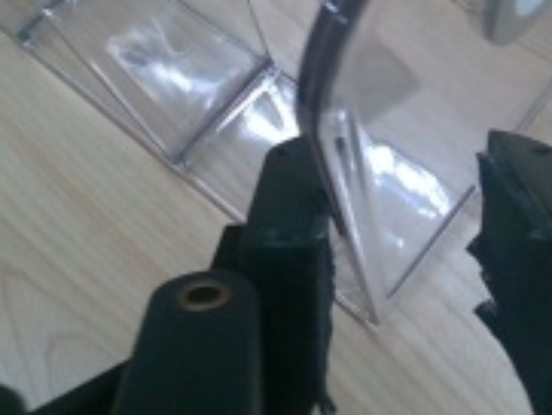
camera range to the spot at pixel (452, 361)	17.9 cm
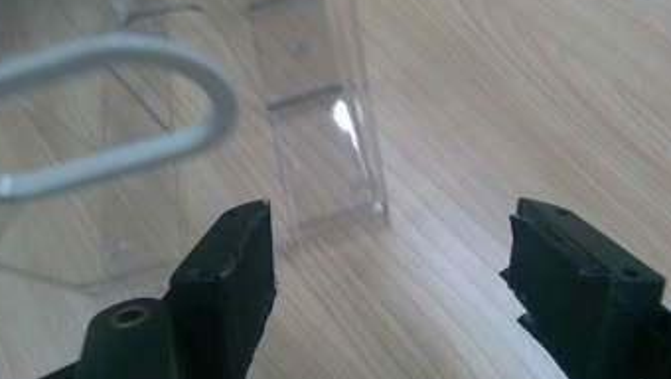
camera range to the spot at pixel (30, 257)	22.5 cm
